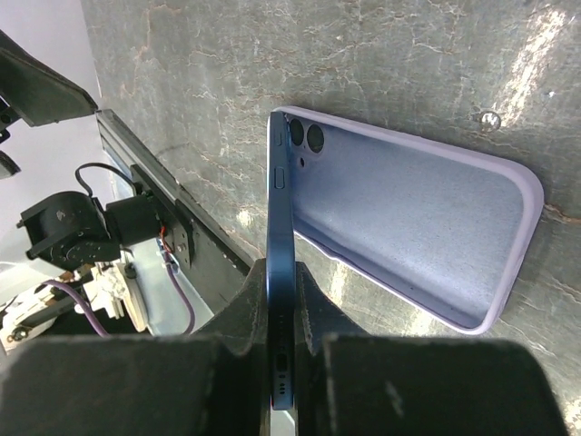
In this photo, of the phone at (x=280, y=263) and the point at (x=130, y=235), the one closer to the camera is the phone at (x=280, y=263).
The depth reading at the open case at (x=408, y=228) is 6.5in.
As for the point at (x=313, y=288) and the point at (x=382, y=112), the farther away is the point at (x=382, y=112).
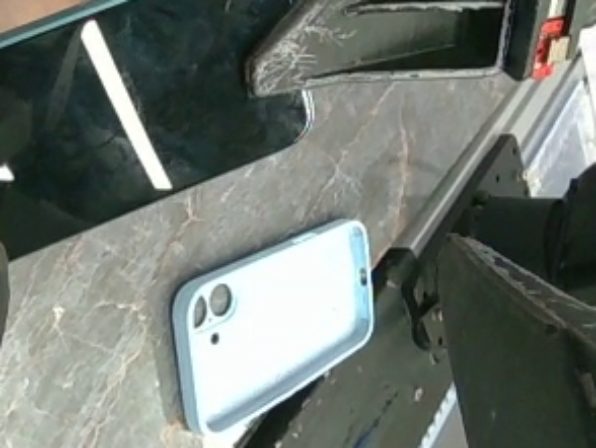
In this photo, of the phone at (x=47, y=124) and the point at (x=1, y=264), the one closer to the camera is the point at (x=1, y=264).
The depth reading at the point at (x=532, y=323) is 4.3in.
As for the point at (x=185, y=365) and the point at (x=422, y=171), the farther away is the point at (x=422, y=171).
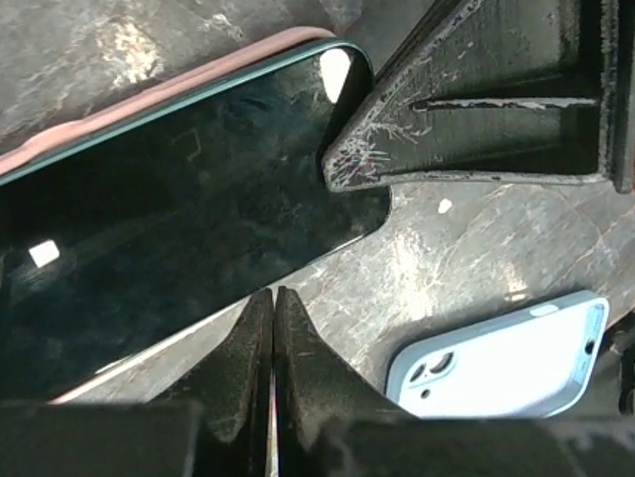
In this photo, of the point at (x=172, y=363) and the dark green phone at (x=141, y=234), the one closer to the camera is the dark green phone at (x=141, y=234).
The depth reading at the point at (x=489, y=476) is 1.3in.
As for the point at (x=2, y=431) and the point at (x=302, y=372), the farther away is the point at (x=302, y=372).
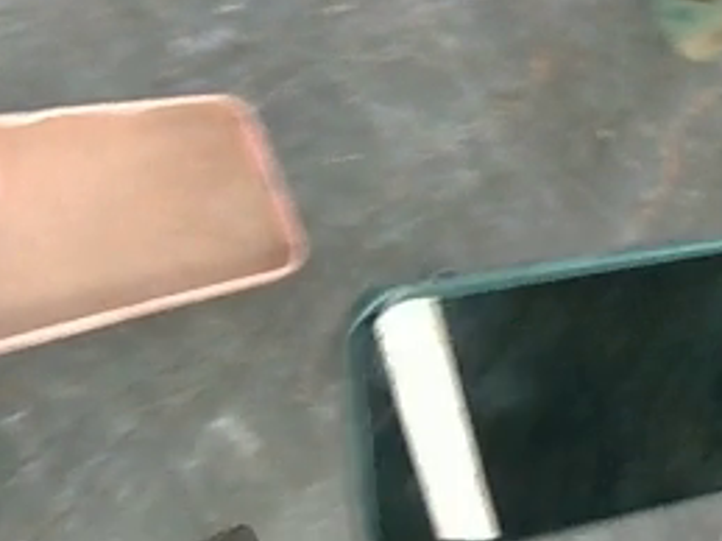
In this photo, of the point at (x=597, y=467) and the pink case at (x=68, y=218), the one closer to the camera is the point at (x=597, y=467).
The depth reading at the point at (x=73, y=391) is 15.4in.
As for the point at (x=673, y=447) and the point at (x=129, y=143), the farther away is the point at (x=129, y=143).
